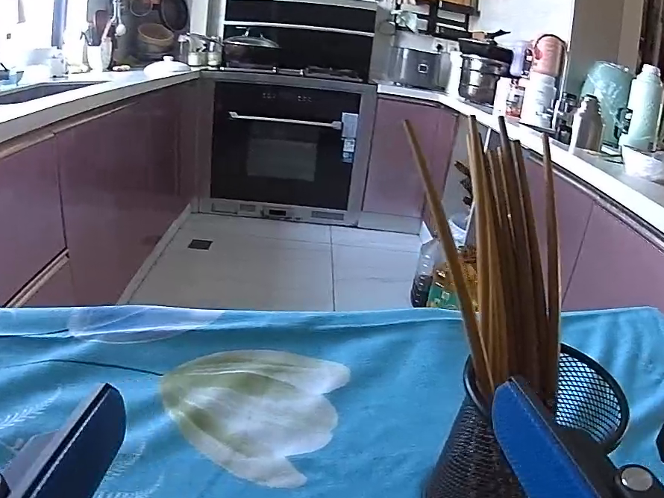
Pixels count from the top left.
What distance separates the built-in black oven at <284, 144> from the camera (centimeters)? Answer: 232.6 cm
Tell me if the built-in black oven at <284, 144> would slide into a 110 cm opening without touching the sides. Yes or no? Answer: yes
